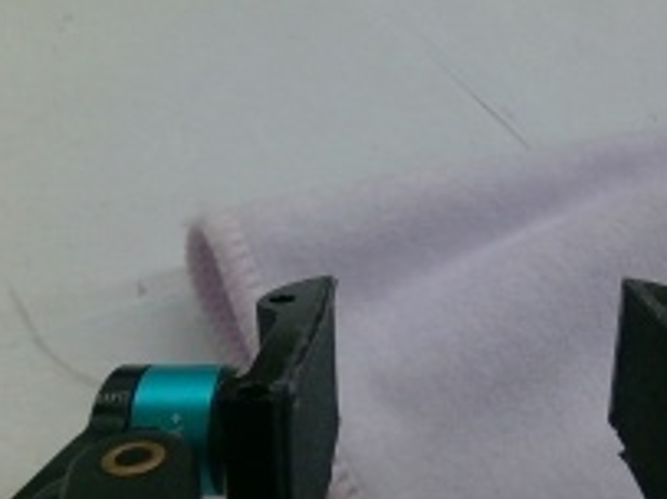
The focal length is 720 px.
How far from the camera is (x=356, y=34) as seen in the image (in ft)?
0.813

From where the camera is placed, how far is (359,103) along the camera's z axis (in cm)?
21.8

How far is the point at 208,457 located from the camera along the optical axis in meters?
0.076

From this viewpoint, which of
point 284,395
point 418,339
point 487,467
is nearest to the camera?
point 284,395

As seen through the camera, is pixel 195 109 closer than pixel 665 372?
No

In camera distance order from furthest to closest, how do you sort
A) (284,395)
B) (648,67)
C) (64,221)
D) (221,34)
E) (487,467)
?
(648,67), (221,34), (64,221), (487,467), (284,395)

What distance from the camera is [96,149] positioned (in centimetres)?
18.5

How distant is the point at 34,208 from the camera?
0.167 m

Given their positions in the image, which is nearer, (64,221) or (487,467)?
(487,467)

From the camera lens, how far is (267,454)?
70mm

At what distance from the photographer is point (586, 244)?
0.171 m

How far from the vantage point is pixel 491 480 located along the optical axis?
11.6 cm

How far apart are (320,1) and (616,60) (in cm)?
11.3

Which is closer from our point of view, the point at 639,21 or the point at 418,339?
the point at 418,339

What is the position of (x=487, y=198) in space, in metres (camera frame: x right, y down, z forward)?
(0.038, -0.012, 0.172)

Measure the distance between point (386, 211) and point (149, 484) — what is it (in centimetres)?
10.4

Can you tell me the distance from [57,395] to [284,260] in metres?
0.048

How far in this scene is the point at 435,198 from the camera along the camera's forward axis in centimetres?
16.6

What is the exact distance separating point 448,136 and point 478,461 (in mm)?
117

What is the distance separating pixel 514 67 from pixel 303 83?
7.9cm

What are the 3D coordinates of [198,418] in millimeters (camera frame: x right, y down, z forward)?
(-14, 18, 77)

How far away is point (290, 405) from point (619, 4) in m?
0.294

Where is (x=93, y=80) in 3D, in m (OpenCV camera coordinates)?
(-0.064, -0.046, 0.205)
